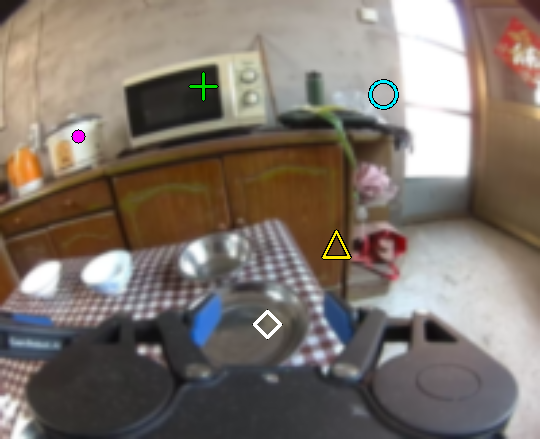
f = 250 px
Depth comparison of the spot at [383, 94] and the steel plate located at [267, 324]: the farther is the spot at [383, 94].
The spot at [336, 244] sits 0.864 m from the camera.
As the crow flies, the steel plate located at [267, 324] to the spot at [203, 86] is 0.693 m.
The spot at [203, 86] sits 0.656 m from the camera.
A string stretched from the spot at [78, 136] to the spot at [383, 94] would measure 1.449 m.
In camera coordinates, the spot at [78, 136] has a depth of 0.708 m.
